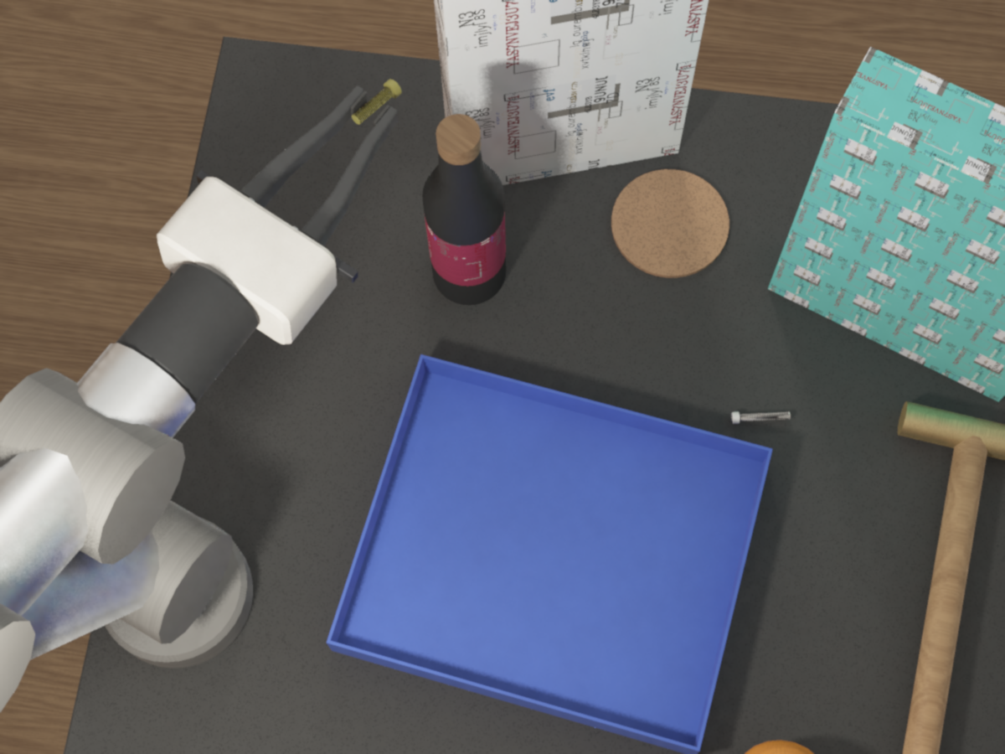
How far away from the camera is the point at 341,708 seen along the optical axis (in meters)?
1.148

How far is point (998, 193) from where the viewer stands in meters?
0.972

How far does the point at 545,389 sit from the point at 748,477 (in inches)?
6.74

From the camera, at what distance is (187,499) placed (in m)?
1.203

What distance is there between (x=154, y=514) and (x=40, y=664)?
96.7 cm

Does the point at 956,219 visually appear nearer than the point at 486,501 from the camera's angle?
Yes

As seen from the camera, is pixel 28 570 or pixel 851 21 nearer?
pixel 28 570

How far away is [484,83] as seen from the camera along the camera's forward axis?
1.132 m

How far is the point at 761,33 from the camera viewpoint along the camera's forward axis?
2.103m

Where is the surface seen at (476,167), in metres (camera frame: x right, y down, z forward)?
(-0.018, -0.145, 1.075)

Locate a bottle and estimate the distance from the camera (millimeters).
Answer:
(465, 216), 1113 millimeters

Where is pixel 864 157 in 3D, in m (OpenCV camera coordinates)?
(0.236, -0.144, 1.014)

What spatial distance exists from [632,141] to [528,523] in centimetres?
32.4

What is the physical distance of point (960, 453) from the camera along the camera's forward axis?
1186 mm

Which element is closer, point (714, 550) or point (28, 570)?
point (28, 570)

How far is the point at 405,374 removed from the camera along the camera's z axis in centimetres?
123.6

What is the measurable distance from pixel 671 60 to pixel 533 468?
32.7 cm

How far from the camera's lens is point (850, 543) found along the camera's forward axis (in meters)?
1.185

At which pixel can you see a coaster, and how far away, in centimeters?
[670,223], 127.3 centimeters
